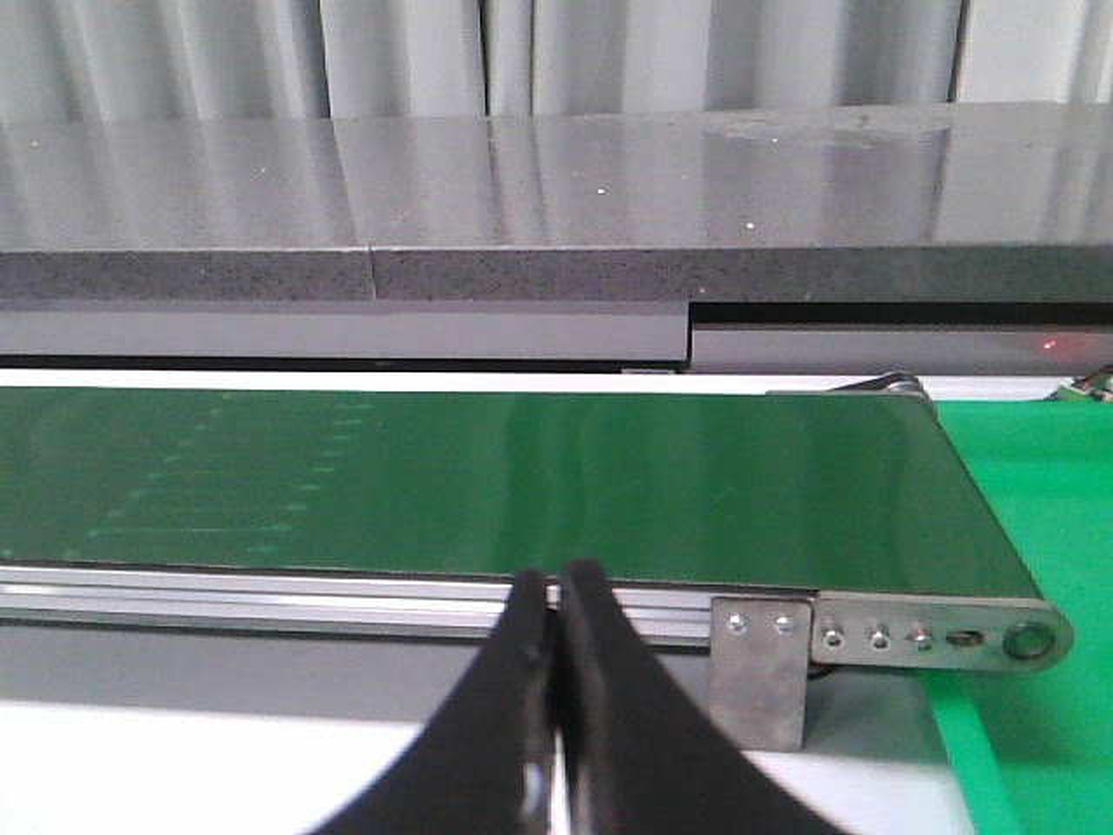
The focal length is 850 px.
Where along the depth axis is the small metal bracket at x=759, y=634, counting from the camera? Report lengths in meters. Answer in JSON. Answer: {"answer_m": 0.29}
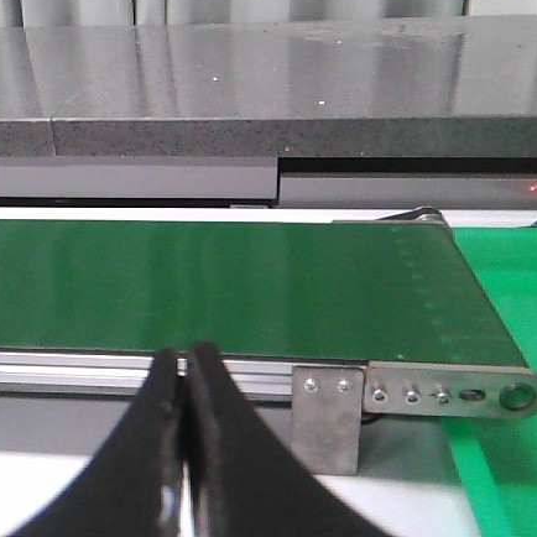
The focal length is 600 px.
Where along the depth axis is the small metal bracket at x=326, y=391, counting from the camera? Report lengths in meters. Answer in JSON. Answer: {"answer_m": 0.29}
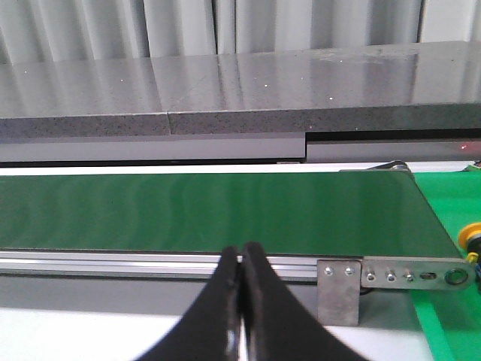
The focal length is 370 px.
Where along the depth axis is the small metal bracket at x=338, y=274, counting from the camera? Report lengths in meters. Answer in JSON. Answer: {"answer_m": 0.29}
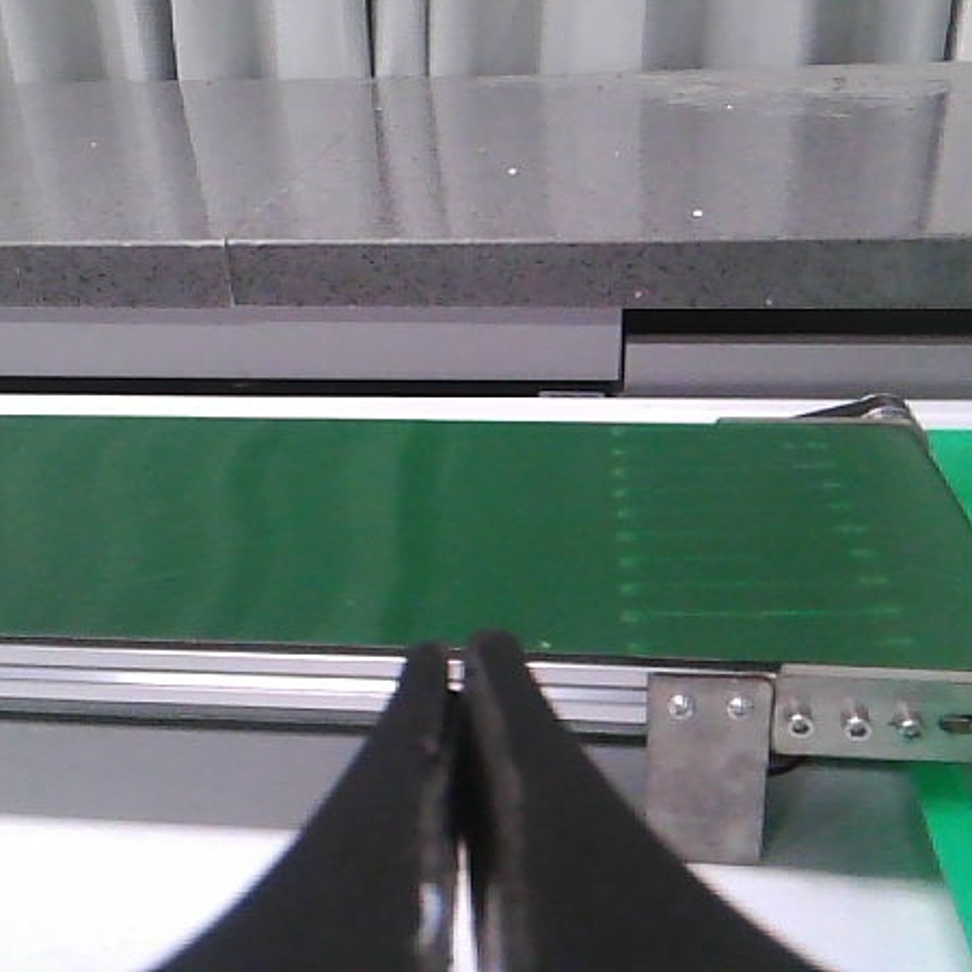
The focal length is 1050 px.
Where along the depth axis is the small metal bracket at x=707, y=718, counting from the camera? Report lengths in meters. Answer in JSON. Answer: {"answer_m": 0.29}
